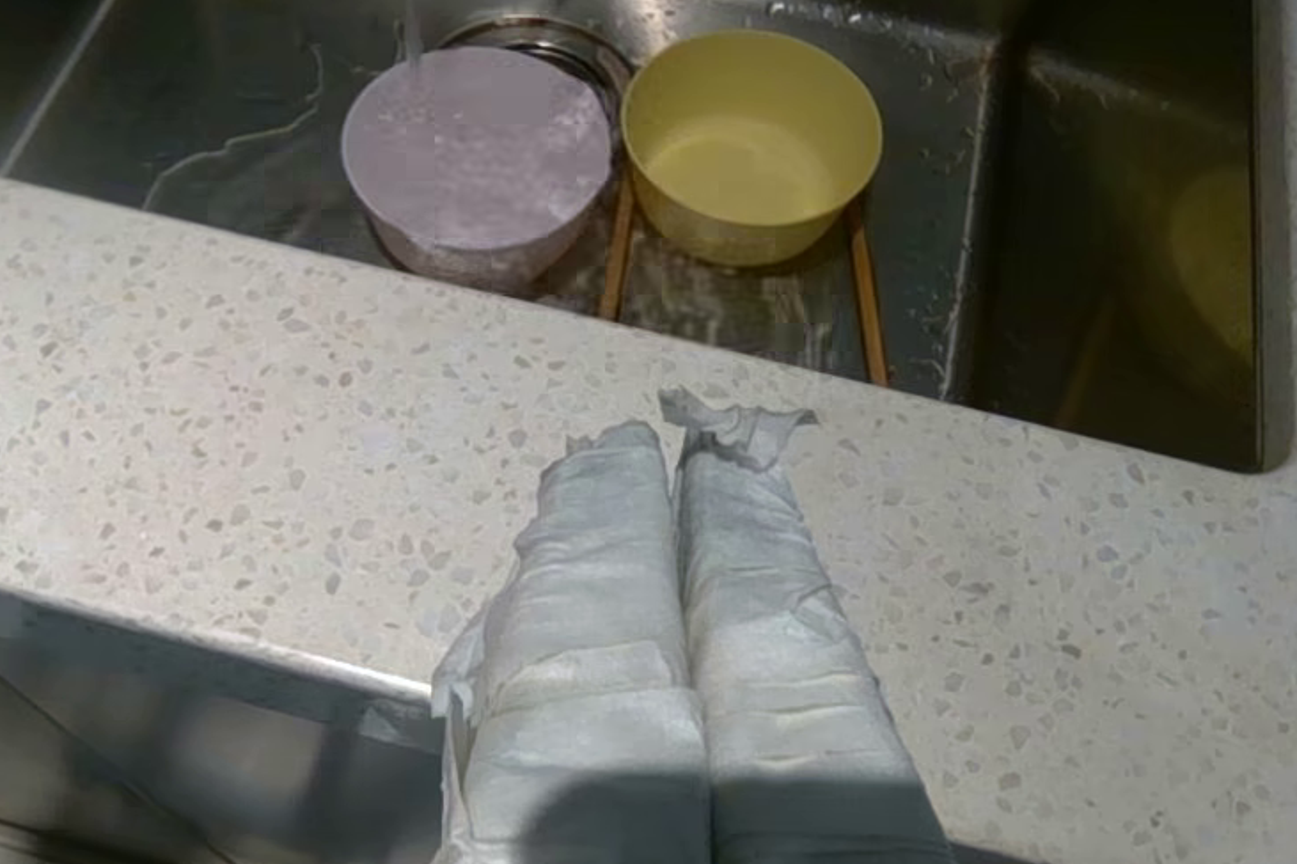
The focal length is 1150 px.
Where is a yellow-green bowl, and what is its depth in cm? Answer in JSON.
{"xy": [753, 137], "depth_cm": 56.4}
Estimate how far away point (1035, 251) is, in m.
0.491
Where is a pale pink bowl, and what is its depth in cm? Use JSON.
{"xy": [478, 146], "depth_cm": 52.1}
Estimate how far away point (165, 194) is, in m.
0.565
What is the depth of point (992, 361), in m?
0.498
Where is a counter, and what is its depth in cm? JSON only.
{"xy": [123, 394], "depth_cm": 25.4}
